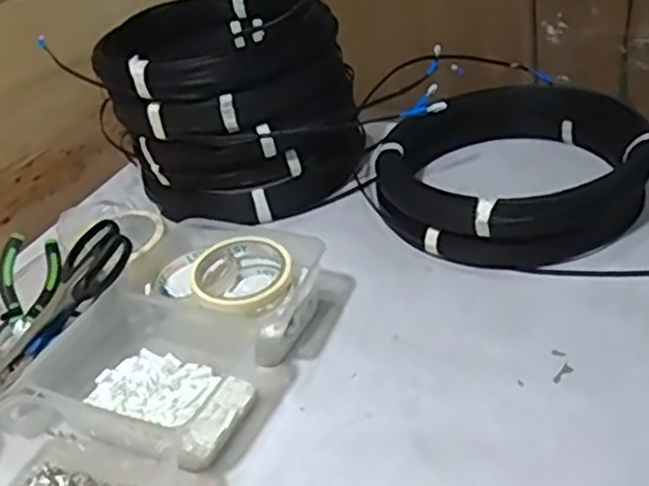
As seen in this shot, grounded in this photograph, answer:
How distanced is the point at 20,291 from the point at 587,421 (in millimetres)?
522

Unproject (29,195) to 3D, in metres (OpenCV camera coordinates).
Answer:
(-0.417, -0.068, 1.048)

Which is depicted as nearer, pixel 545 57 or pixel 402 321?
pixel 402 321

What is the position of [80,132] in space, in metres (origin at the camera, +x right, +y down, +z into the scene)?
(-0.366, -0.166, 1.104)

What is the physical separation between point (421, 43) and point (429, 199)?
33.88 inches

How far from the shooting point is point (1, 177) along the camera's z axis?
39.78 inches

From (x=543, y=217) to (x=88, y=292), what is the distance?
422 mm

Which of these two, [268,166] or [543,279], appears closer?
[543,279]

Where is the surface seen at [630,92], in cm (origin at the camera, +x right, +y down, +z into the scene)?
(59.8, -29.3, 137.1)

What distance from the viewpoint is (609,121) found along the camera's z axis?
793 millimetres

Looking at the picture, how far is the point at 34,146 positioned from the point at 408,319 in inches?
25.73

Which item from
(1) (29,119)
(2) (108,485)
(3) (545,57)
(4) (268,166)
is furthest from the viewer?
(3) (545,57)

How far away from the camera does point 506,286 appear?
67.0 centimetres

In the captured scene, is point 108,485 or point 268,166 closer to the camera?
point 108,485

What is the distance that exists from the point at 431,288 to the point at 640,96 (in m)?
0.886

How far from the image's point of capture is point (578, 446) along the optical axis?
53.7cm

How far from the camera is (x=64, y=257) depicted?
0.731 meters

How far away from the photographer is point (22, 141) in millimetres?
1036

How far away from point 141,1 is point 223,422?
81.2cm

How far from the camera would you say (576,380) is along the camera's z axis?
0.576 metres

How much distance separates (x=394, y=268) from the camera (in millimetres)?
742

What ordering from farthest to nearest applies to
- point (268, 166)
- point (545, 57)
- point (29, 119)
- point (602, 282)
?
point (545, 57) → point (29, 119) → point (268, 166) → point (602, 282)

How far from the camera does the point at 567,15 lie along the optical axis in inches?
52.20
